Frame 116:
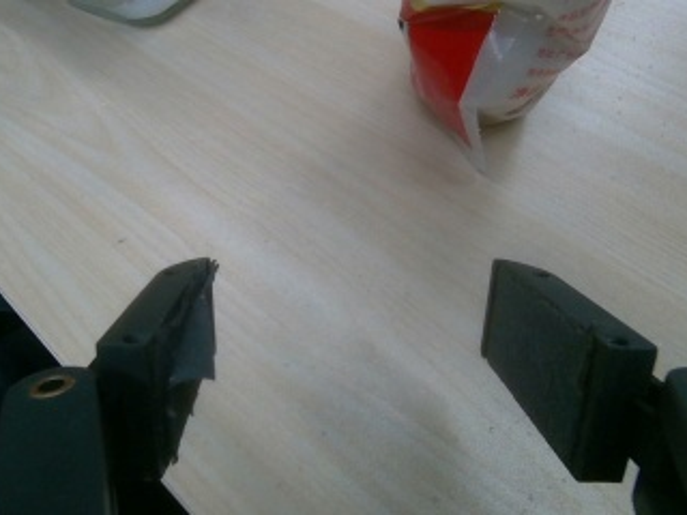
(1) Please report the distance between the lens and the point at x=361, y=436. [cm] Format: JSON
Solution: {"result_cm": 12.8}
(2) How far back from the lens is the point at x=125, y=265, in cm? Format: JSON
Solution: {"result_cm": 15.3}
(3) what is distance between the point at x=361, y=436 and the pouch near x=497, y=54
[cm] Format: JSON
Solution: {"result_cm": 11.5}
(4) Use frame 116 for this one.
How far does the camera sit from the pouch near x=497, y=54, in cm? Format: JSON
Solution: {"result_cm": 13.8}
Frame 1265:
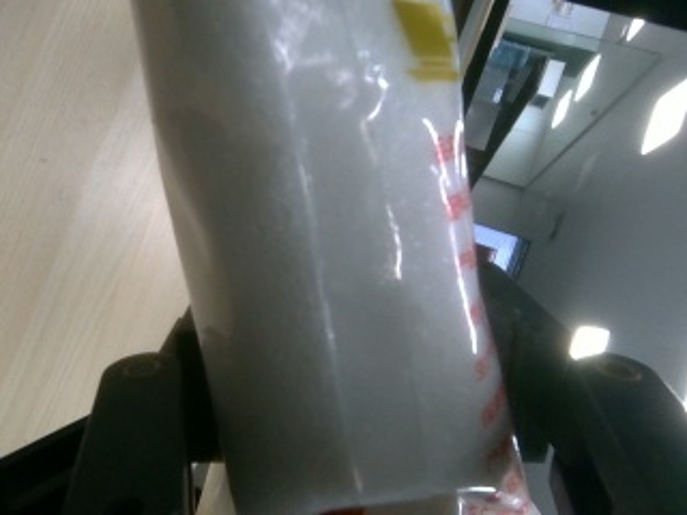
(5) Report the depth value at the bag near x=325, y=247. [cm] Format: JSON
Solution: {"result_cm": 6.8}
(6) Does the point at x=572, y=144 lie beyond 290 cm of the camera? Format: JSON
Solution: {"result": true}
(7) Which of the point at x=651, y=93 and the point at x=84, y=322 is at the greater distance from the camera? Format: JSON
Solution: {"result": "point at x=651, y=93"}
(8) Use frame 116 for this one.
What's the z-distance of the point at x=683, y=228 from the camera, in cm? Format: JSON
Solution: {"result_cm": 16.6}
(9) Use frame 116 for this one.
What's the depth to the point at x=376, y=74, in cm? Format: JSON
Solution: {"result_cm": 20.5}
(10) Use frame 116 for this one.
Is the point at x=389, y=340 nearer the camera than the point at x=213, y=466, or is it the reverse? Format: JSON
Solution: {"result": "point at x=213, y=466"}
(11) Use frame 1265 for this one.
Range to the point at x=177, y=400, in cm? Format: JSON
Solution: {"result_cm": 6.4}
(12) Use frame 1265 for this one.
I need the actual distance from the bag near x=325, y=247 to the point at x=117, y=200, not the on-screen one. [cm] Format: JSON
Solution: {"result_cm": 23.6}
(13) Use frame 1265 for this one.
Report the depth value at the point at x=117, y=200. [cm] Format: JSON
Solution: {"result_cm": 26.2}
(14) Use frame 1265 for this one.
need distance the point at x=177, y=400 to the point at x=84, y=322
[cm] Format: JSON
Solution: {"result_cm": 25.1}
